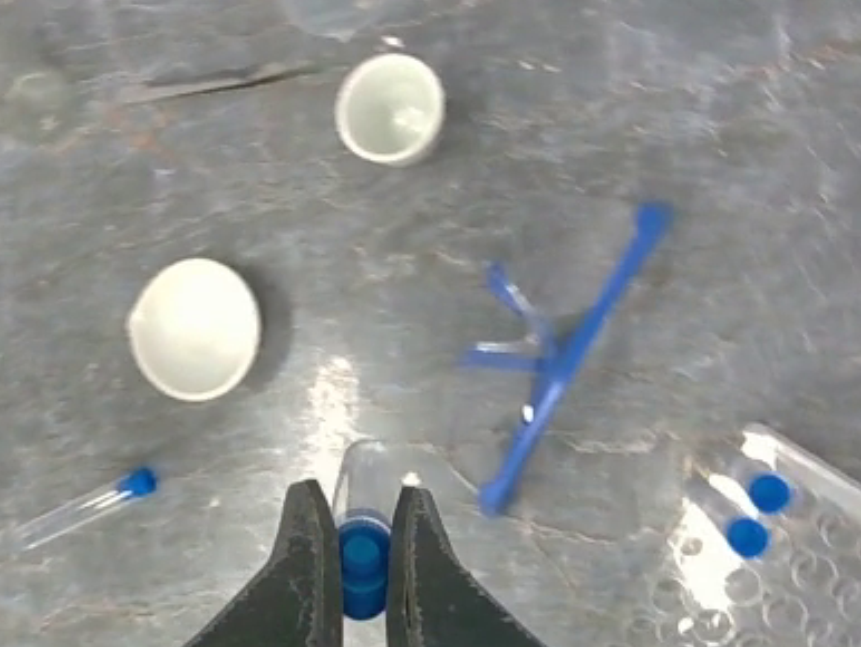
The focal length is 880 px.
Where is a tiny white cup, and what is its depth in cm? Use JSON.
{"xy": [391, 101], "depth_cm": 38.2}
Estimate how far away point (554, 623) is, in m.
0.38
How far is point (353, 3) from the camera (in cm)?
41.2
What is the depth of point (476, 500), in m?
0.39
